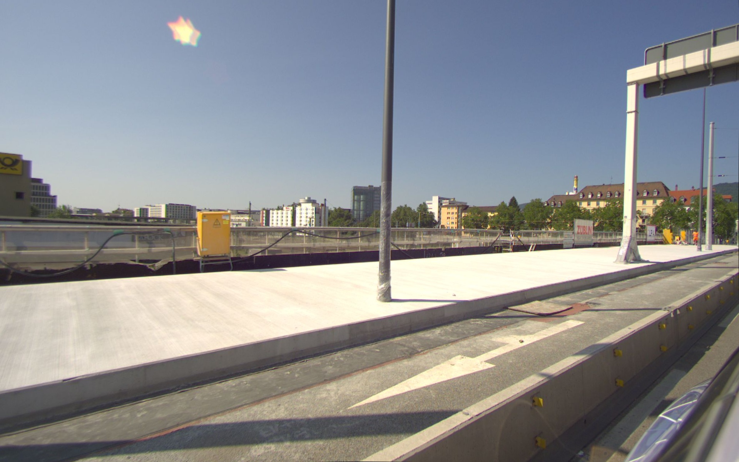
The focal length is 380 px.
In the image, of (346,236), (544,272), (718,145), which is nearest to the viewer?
(544,272)

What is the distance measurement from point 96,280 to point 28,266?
1408 mm

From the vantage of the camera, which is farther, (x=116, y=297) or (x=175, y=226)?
(x=175, y=226)

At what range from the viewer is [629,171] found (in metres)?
15.7

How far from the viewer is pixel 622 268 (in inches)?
498

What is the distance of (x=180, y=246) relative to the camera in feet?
31.1

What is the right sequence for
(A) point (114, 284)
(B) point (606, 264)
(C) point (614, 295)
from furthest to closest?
1. (B) point (606, 264)
2. (C) point (614, 295)
3. (A) point (114, 284)

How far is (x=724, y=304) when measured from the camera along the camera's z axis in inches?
281

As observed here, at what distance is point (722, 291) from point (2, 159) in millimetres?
93122

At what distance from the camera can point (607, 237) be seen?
29472 mm

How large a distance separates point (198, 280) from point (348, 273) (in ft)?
11.4

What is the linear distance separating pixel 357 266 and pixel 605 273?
24.6 ft

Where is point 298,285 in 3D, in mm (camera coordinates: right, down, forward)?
(-1334, 1148, 7723)

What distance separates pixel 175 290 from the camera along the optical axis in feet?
22.8

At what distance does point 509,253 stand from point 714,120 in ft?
84.9

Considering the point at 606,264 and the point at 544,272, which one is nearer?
the point at 544,272

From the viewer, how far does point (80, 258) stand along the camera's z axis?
26.7 feet

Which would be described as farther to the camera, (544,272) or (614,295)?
(544,272)

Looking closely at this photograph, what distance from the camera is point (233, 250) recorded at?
10.3 m

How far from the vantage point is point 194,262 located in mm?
9628

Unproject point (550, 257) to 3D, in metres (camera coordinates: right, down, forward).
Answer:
(7.61, 1.23, 15.68)

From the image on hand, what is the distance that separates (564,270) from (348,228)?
22.5ft

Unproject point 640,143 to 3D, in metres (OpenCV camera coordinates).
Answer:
(11.43, -3.31, 15.81)
